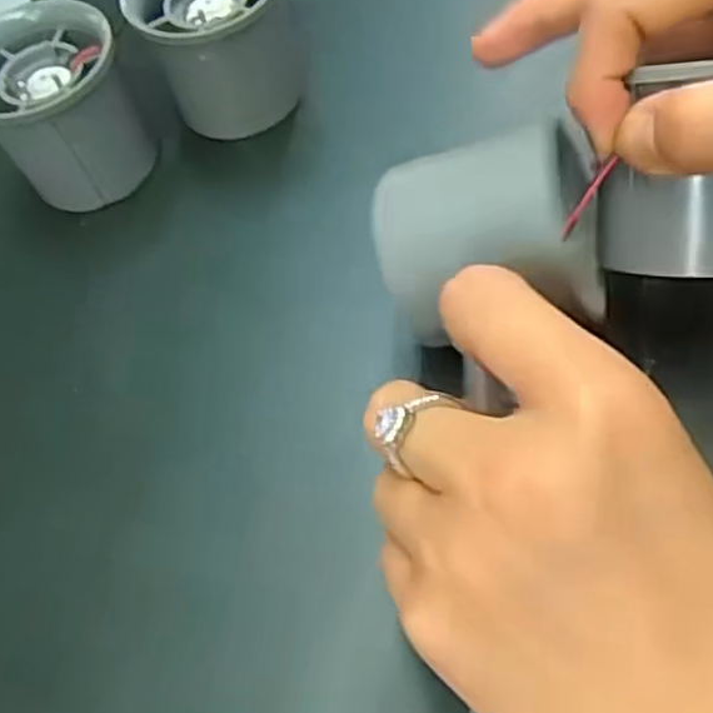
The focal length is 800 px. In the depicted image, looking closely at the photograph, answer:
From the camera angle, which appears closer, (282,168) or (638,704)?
(638,704)

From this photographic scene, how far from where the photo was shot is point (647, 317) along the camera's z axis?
24.0 cm

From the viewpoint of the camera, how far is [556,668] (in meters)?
0.14

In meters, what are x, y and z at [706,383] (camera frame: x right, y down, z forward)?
(0.104, 0.008, 0.235)

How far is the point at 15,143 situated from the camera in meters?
0.28

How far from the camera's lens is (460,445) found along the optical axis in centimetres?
15.1

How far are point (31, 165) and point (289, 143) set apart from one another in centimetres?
9.4

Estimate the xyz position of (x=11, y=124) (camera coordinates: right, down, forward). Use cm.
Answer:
(-11.1, -7.5, 26.2)

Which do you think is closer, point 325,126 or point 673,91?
point 673,91

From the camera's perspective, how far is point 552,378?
5.70 inches

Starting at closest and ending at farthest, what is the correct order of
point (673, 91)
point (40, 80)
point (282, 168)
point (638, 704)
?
point (638, 704)
point (673, 91)
point (40, 80)
point (282, 168)

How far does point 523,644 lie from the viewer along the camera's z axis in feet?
0.46

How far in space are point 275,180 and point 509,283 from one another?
165 mm

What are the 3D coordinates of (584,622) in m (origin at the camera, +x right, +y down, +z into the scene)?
(0.039, 0.045, 0.136)

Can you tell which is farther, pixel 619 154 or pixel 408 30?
pixel 408 30

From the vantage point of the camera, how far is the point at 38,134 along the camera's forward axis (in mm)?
269

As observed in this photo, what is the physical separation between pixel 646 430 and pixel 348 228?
0.619 feet

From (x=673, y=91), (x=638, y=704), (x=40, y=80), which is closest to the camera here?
(x=638, y=704)

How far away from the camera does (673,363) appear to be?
0.778 ft

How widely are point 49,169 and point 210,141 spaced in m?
0.06

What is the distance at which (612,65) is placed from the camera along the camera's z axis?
0.19 m

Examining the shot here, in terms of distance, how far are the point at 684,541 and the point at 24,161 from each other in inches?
9.75

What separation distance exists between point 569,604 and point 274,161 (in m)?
0.22
